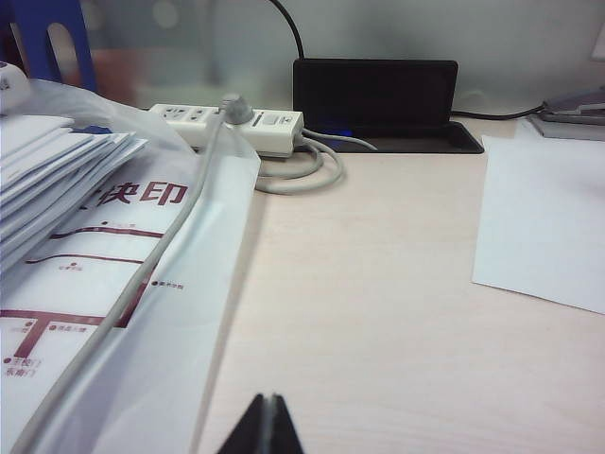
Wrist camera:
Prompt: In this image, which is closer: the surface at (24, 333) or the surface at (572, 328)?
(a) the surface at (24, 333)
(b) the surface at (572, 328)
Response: a

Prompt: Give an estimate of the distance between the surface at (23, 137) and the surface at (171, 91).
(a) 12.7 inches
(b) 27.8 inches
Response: a

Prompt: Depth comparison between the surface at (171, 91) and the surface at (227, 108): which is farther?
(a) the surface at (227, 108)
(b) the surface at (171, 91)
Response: b

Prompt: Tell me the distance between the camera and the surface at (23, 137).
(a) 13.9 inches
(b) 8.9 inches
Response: a

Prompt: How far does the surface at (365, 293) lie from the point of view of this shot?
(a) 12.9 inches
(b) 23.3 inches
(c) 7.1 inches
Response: a

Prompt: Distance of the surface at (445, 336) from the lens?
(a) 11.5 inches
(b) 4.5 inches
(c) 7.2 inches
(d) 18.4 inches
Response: a

